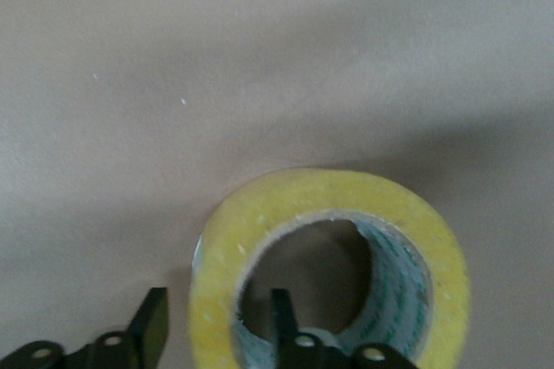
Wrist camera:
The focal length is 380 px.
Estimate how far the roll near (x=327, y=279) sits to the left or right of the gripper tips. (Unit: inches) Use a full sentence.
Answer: The side-to-side move that centers the gripper on the roll near (x=327, y=279) is 2.1 inches to the right.
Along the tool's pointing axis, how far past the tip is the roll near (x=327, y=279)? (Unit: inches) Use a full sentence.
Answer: The along-axis distance from the fingertips to the roll near (x=327, y=279) works out to 1.2 inches.
